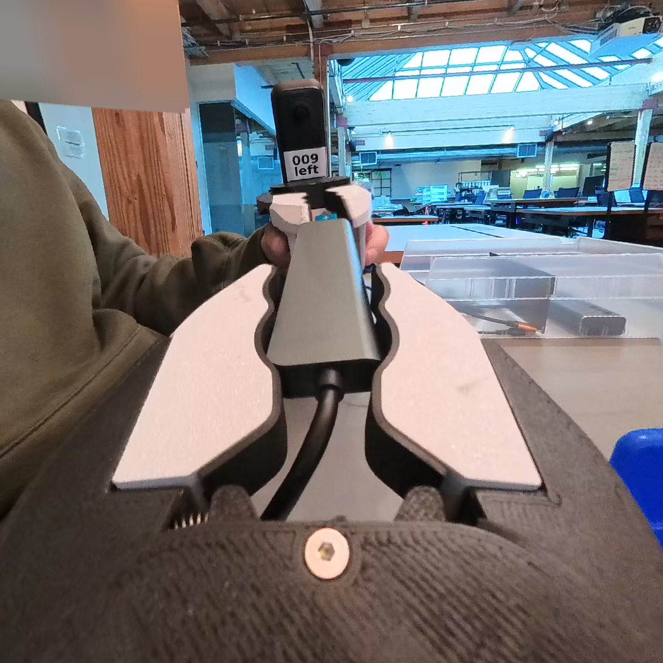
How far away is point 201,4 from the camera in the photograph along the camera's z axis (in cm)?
377.9

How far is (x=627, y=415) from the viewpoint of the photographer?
0.986 feet

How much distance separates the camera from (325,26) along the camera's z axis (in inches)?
175.40

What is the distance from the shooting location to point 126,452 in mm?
69

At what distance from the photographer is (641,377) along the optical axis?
359 millimetres

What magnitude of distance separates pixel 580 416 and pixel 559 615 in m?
0.30

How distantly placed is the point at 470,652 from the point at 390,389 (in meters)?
0.04

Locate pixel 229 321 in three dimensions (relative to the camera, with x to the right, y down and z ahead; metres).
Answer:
(-0.027, -0.004, 0.098)

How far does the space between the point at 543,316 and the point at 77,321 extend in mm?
477

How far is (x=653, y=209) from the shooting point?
110.74 inches

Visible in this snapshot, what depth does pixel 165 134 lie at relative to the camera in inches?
33.21

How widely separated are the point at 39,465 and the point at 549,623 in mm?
273

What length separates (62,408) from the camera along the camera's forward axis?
0.25 metres

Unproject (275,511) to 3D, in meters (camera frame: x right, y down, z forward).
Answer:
(-0.013, 0.039, 0.089)

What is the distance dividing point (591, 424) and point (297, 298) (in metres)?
0.28

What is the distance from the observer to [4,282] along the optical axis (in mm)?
266

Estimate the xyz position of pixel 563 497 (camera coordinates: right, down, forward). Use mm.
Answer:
(37, 26, 64)
